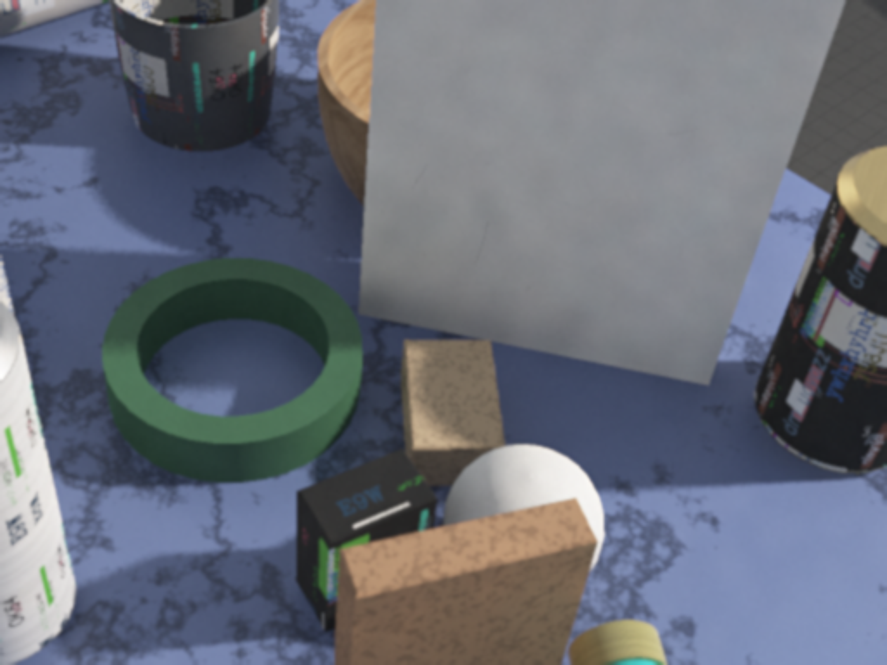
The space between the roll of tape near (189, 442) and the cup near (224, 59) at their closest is 0.10 metres.
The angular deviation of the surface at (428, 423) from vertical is 90°.
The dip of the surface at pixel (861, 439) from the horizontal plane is 90°.
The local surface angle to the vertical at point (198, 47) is 1°.
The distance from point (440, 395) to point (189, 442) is 0.10 metres.
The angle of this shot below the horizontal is 45°.
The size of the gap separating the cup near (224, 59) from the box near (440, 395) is 0.17 metres.
